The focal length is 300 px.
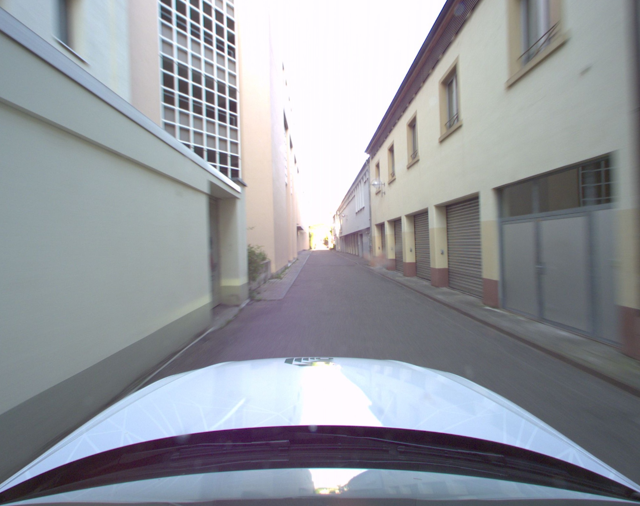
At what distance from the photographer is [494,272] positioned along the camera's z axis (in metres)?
7.35

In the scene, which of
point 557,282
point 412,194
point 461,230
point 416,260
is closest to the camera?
point 557,282

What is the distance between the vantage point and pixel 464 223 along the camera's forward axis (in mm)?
9499

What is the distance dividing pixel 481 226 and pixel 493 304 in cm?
192

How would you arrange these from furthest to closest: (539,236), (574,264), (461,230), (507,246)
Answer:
(461,230) → (507,246) → (539,236) → (574,264)

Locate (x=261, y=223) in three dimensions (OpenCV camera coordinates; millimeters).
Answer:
(-2647, -1326, 13140)

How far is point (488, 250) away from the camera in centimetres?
750

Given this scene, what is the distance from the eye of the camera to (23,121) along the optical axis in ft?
6.30

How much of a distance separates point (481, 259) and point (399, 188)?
7.67 m

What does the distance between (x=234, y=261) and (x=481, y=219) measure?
248 inches

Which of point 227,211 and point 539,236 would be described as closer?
point 539,236

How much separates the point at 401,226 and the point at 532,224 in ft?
27.5

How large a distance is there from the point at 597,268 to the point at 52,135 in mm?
7034

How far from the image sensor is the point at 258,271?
1038 centimetres

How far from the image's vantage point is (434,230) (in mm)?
10743

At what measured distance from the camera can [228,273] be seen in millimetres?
7401

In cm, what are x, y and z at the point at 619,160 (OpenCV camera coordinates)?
(413, -126, 431)

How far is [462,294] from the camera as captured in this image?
9146mm

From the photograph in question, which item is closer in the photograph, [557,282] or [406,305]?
[557,282]

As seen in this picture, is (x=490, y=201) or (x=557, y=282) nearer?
(x=557, y=282)

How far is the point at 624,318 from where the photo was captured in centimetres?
438

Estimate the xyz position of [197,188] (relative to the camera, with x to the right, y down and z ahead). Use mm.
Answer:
(-2043, -1056, 4818)

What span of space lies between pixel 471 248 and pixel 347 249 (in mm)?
37496
